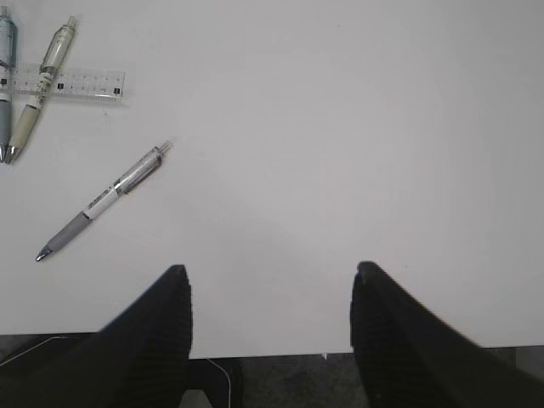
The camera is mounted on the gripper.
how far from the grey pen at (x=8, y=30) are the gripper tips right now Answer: Roughly 0.398 metres
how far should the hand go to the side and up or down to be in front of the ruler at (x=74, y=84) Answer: Left by 0.172 metres and up by 0.000 metres
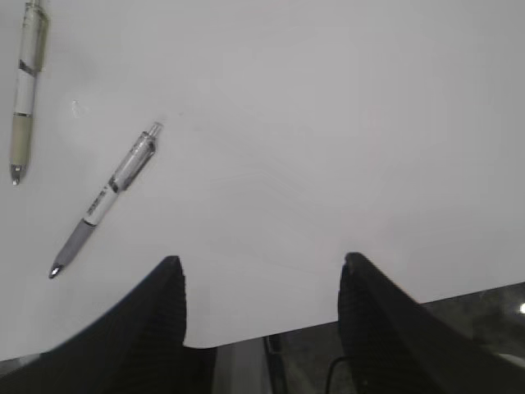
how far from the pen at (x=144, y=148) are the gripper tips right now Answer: Roughly 0.220 metres
